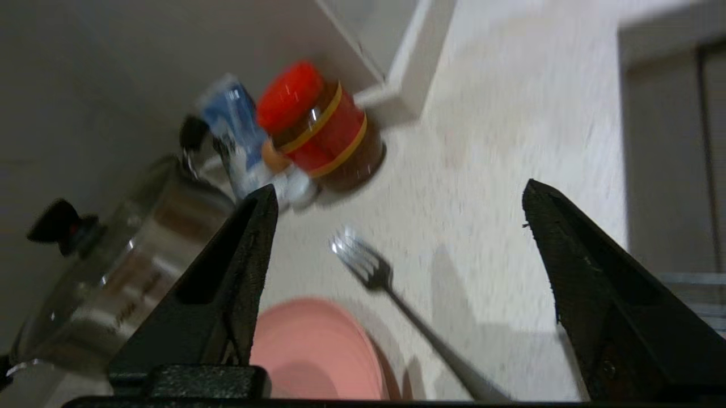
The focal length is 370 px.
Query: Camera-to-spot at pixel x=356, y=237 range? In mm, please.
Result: Approximately 344 millimeters
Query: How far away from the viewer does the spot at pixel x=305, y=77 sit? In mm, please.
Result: Approximately 335 millimeters
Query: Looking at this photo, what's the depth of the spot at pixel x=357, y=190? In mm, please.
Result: Approximately 390 millimeters
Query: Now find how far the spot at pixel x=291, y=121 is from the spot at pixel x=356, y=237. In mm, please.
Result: Approximately 122 millimeters
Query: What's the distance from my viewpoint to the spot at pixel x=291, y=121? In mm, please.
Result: Approximately 334 millimeters
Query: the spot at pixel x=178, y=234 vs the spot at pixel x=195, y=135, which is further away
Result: The spot at pixel x=195, y=135
